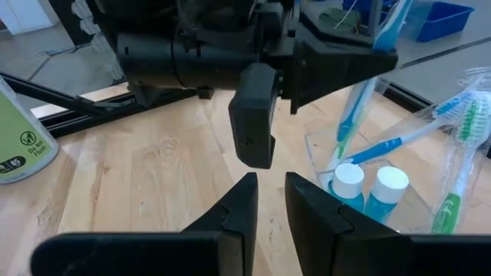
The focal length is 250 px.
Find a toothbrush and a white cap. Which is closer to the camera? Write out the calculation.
Toothbrush: pixel (474, 129), depth ≈ 14.0 cm
White cap: pixel (348, 172), depth ≈ 20.1 cm
Depths: 14.0 < 20.1
Answer: toothbrush
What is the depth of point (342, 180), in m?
0.195
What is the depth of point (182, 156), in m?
0.393
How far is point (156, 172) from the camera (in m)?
0.374
